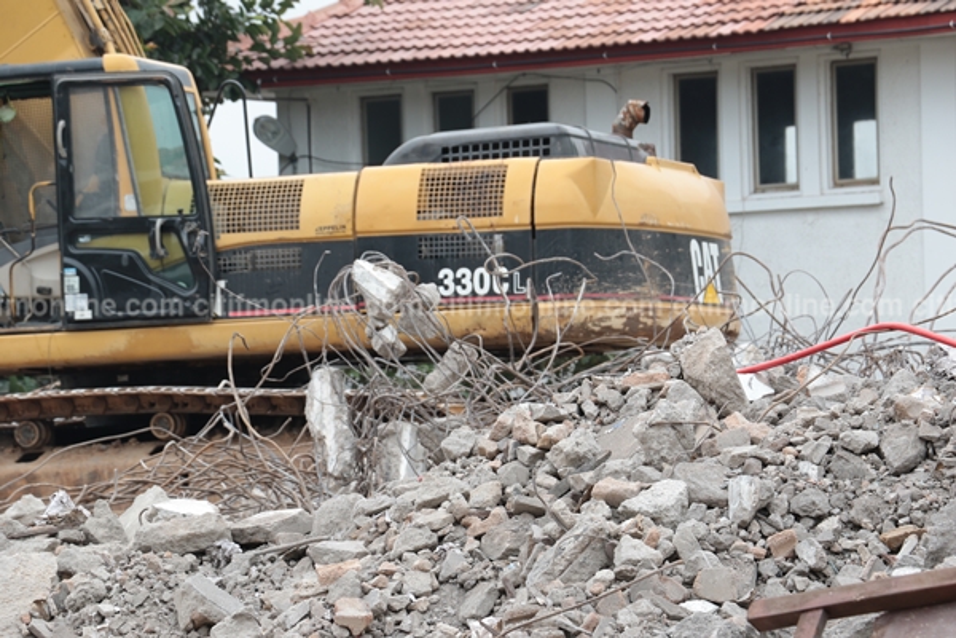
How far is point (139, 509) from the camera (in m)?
11.705
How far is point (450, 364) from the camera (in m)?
12.724
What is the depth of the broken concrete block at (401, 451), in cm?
1195.5
